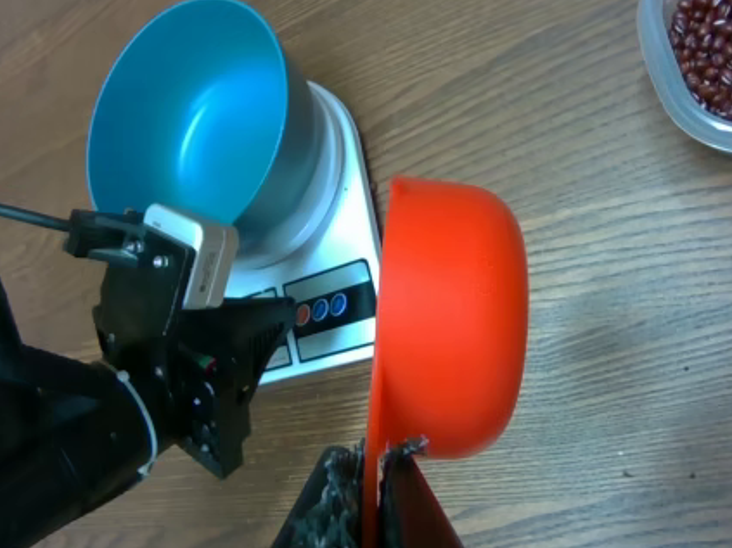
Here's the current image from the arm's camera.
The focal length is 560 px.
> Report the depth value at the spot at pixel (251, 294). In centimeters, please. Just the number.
40.4
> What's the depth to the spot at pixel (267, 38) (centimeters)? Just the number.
34.9
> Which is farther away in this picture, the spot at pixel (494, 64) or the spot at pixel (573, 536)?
spot at pixel (494, 64)
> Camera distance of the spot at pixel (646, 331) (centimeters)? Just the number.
30.2
